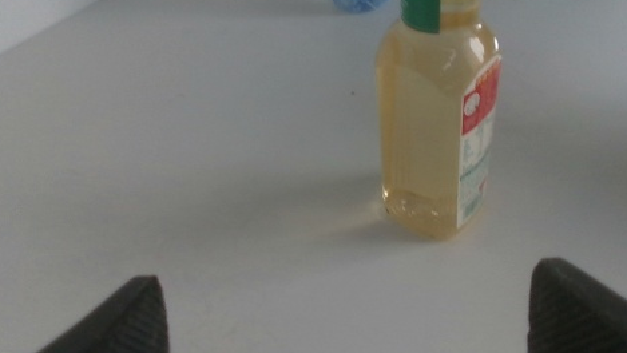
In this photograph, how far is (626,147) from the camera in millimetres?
436

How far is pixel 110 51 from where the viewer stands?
613 mm

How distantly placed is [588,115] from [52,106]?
458 millimetres

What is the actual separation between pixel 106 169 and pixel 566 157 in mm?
351

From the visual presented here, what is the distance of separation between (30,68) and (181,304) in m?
0.349

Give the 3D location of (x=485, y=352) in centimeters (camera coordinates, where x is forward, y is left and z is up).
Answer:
(33.8, -9.6, -9.8)

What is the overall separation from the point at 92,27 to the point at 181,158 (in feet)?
0.843

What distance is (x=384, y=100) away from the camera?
0.343 metres

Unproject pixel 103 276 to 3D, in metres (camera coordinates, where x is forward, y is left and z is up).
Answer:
(0.408, 0.138, -0.065)

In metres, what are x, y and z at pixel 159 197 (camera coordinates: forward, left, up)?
(0.456, 0.114, -0.015)

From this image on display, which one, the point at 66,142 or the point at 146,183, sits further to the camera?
the point at 66,142

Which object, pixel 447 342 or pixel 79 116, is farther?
pixel 79 116

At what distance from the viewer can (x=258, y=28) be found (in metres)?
0.613

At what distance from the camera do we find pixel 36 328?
38.5 centimetres

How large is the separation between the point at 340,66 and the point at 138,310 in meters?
0.467

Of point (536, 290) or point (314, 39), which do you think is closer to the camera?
point (536, 290)

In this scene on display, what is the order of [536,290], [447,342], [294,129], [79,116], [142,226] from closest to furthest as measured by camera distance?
1. [536,290]
2. [447,342]
3. [142,226]
4. [294,129]
5. [79,116]

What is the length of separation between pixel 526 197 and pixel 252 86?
0.259 metres

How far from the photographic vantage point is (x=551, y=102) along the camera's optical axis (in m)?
0.482

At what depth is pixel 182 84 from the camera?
55.7 centimetres

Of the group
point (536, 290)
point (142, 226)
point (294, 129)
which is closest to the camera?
point (536, 290)

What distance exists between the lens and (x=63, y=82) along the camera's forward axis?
1.910 ft

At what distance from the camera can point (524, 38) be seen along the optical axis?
1.801 ft
